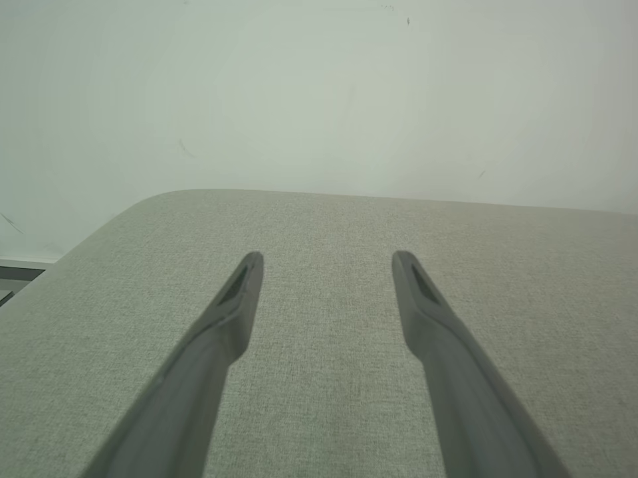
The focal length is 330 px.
Is the surface at (328, 127) less than 47 cm from the camera? Return a boolean.
Answer: false
Verify: the surface at (369, 233) has smaller depth from the camera than the surface at (92, 386). Return a boolean.
Answer: false
For this image, is the surface at (278, 123) less than 80 cm away from the camera? Return a boolean.
Answer: true
Any idea how far the surface at (597, 85) is from the surface at (72, 220)? (in centimetres) Just the number.
Answer: 110.8
closest to cam between the surface at (72, 220) and the surface at (597, 85)?
Answer: surface at (597, 85)
Give me the range from the camera to the surface at (43, 461). (in centimetres) Just the number.
Answer: 17.3
what is distance between the surface at (43, 461) and the surface at (278, 123)
(in centimetres) Just the number.
Answer: 56.9
